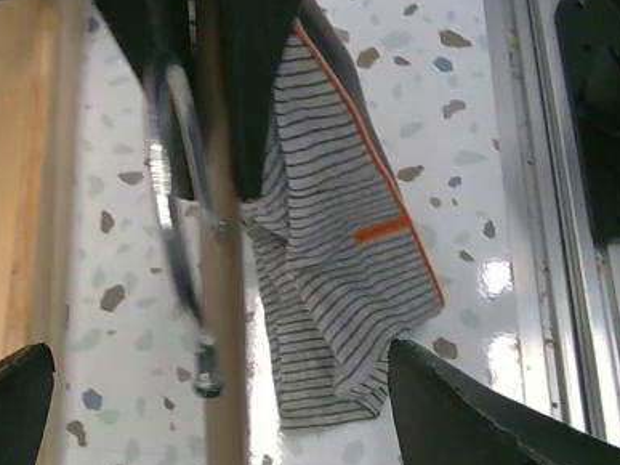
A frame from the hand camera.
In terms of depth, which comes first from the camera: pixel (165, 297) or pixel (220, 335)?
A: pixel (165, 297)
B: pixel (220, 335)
B
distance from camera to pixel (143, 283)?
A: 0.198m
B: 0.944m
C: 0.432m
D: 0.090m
C
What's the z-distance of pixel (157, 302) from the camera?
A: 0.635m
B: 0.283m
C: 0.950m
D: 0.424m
D
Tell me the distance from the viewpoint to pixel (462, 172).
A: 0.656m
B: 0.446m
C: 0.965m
B
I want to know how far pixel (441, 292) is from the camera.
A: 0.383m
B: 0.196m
A
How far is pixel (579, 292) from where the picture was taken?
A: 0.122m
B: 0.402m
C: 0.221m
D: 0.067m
B
